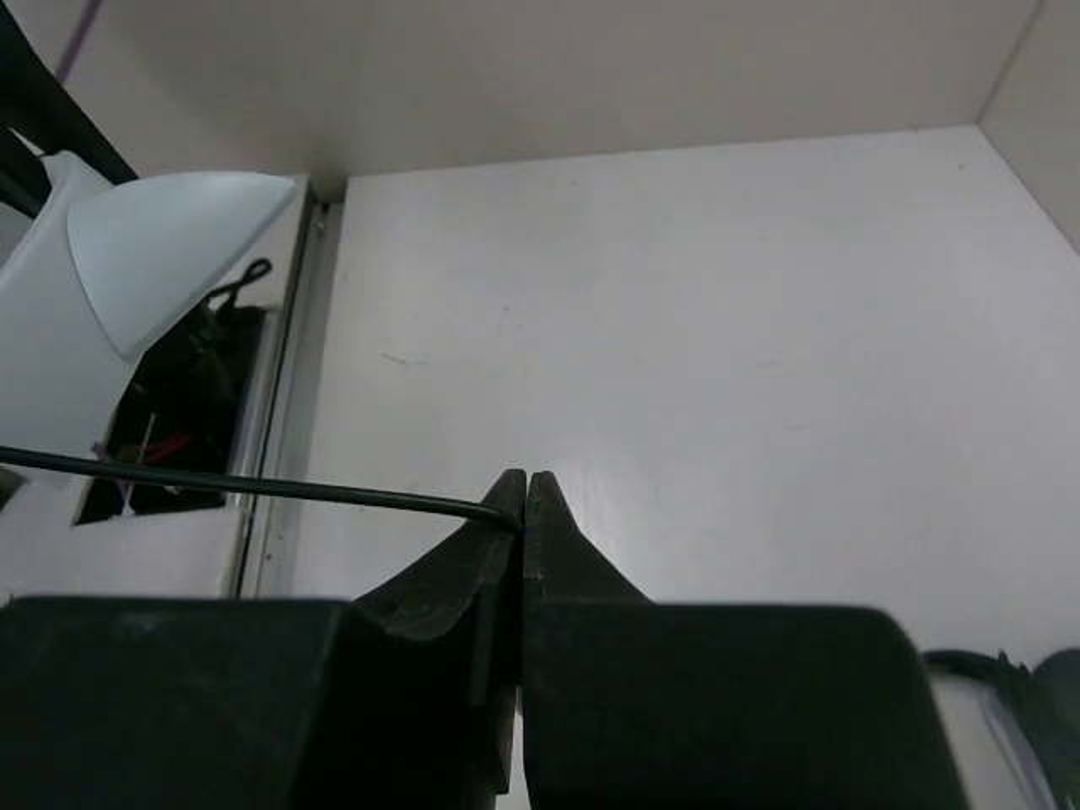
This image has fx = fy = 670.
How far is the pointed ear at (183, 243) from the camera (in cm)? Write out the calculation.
True size: about 2.5 cm
Endpoints: (129, 185), (216, 279)
Size in the image = sqrt((216 - 129)^2 + (279 - 185)^2) = 128 px
Distance from the camera = focal length * true size / size in the image = 670 * 2.5 / 128 = 13.1 cm
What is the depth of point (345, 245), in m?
0.651
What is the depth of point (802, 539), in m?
0.460
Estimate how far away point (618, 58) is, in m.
0.636
